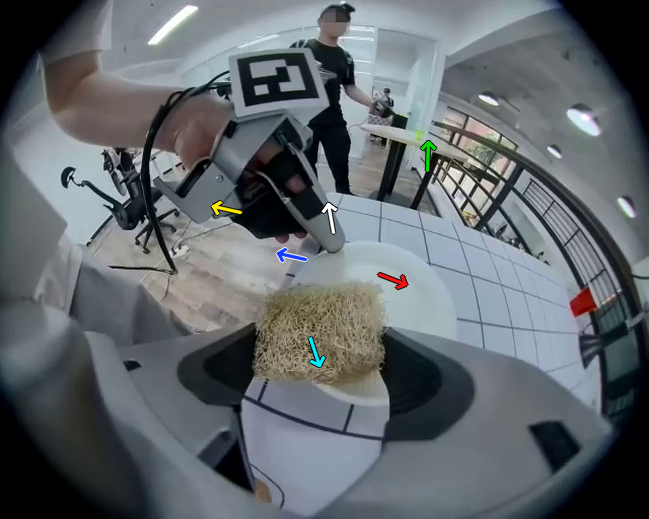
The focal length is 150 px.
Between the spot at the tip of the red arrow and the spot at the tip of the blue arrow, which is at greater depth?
the spot at the tip of the blue arrow

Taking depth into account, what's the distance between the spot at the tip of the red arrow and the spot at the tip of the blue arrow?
roughly 105.7cm

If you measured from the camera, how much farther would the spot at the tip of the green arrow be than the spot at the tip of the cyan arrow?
roughly 80.6cm

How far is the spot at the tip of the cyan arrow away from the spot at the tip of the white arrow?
roughly 11.6cm

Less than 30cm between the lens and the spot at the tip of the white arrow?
yes

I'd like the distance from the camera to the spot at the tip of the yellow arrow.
roughly 10.7cm

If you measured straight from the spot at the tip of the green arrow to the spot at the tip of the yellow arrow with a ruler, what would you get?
roughly 142.5cm

